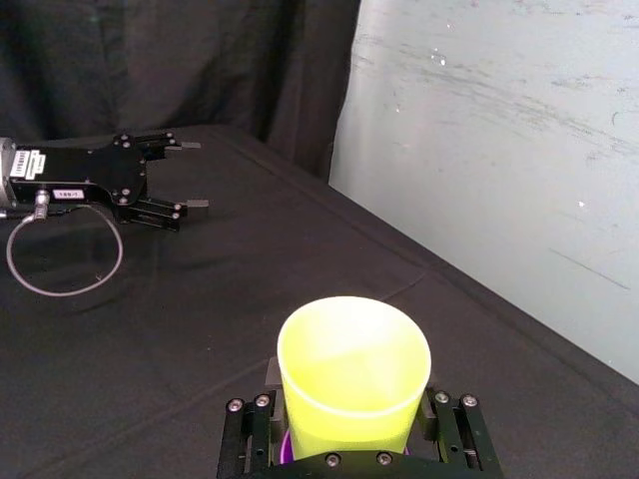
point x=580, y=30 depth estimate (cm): 54
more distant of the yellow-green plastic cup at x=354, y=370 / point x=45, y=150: point x=45, y=150
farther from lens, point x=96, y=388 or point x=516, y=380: point x=516, y=380
